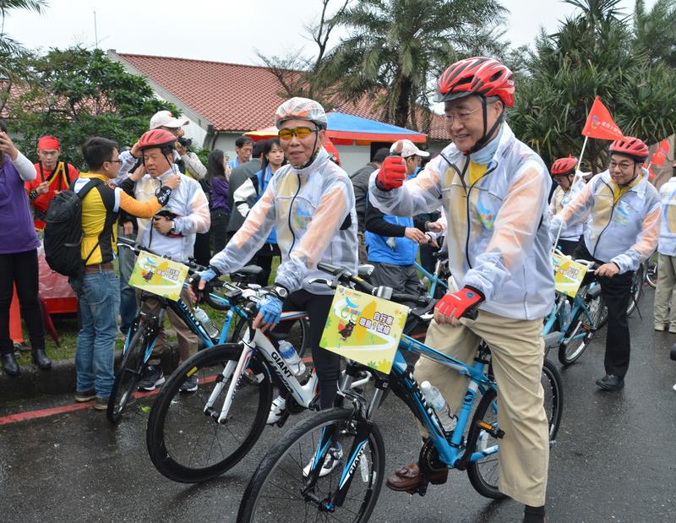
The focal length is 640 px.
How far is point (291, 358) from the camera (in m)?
3.711
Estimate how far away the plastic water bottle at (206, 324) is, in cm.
460.7
